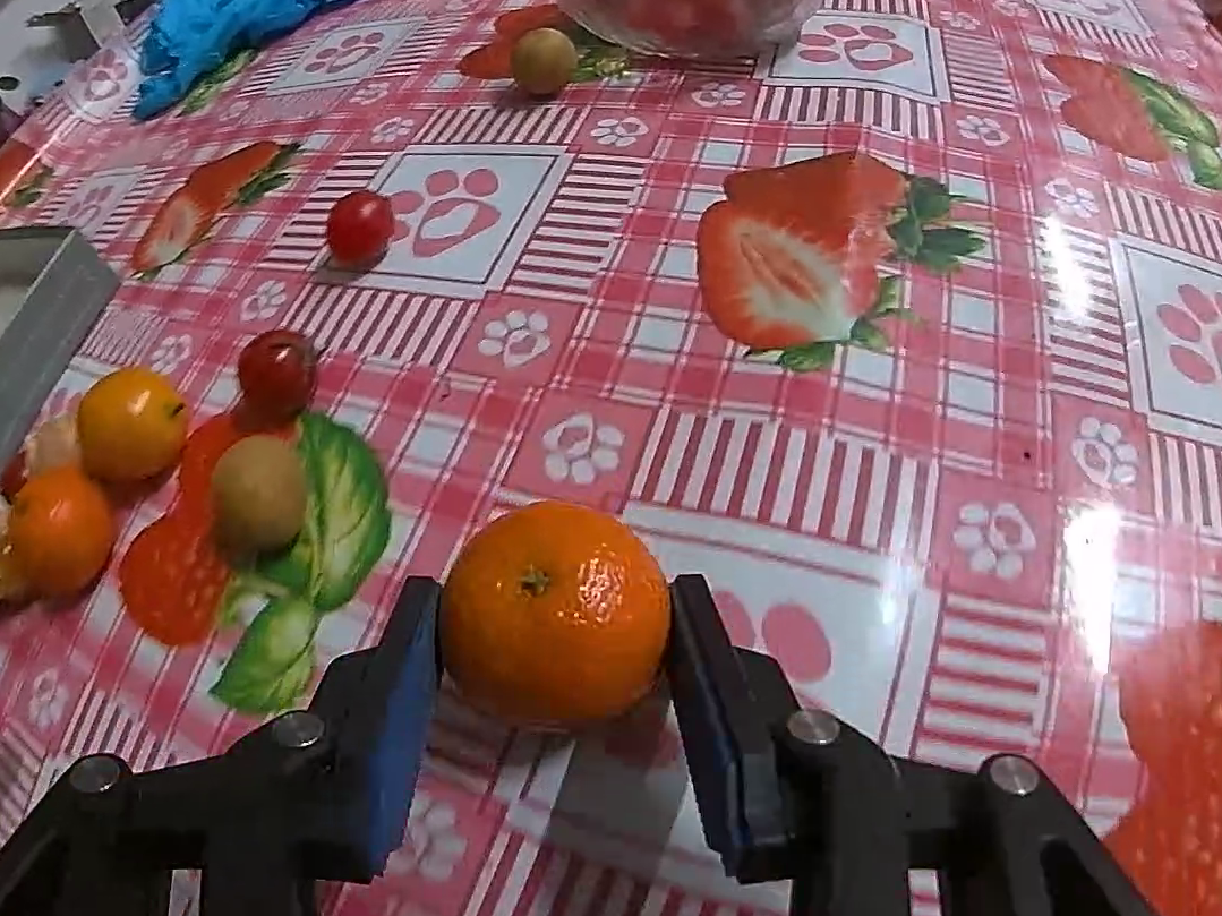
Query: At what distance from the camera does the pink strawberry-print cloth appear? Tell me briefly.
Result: Maybe 14.2 cm.
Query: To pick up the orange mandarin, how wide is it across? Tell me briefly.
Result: roughly 3.6 cm
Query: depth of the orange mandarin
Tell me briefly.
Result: Looks like 9.8 cm.
